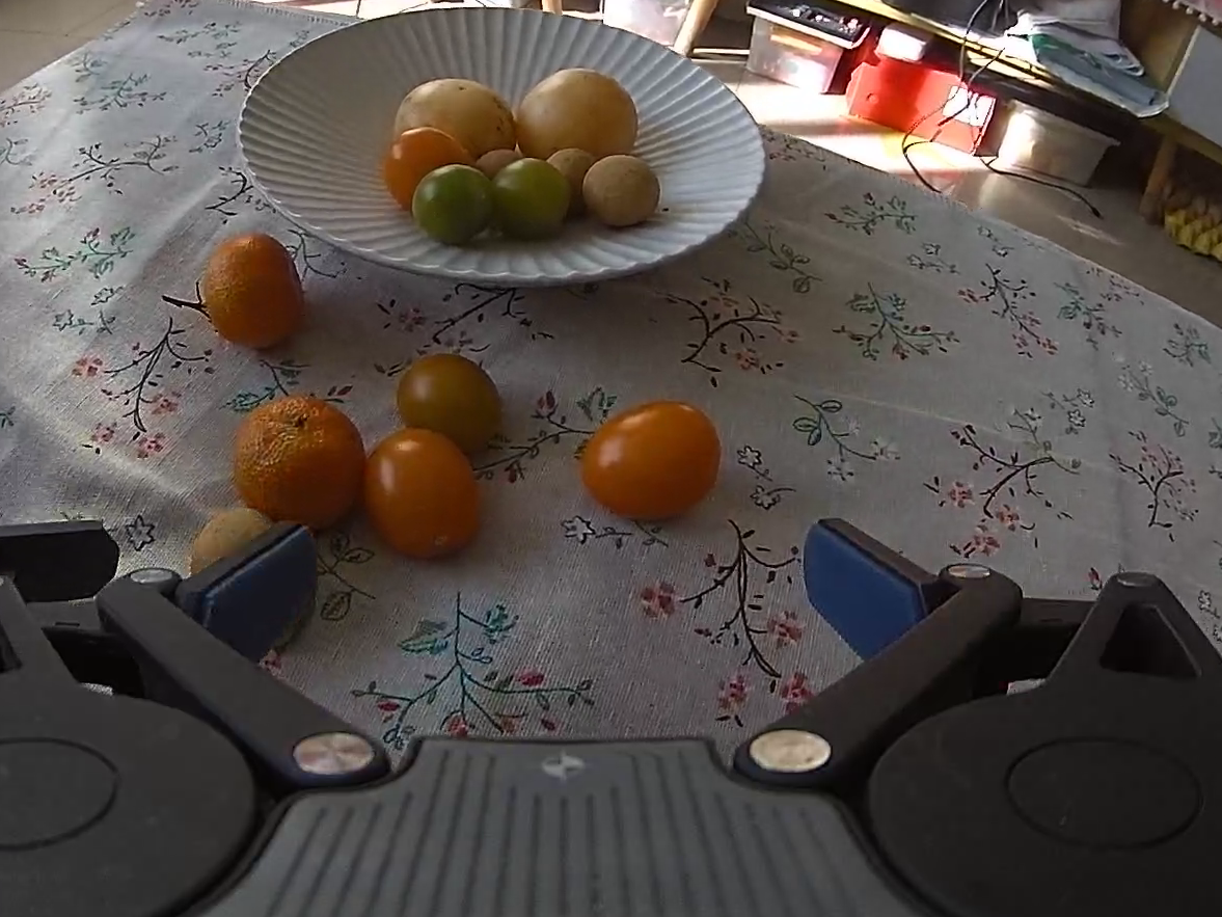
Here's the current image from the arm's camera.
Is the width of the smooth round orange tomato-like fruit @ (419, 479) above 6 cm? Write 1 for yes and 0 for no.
0
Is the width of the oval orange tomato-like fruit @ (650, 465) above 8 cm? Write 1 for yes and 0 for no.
0
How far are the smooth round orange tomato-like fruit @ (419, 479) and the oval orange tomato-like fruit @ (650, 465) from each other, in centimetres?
6.0 cm
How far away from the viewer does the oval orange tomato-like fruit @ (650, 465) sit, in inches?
7.9 in
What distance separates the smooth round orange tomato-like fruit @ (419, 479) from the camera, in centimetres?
19.4 cm
